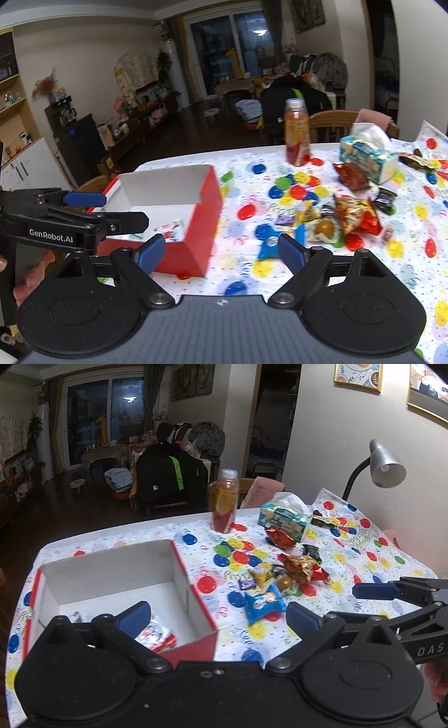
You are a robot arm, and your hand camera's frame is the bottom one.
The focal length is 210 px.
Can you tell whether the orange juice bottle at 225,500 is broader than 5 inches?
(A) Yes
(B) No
B

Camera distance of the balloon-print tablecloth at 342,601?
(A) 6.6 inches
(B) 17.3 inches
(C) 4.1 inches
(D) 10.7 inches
B

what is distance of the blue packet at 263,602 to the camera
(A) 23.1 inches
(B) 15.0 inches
B

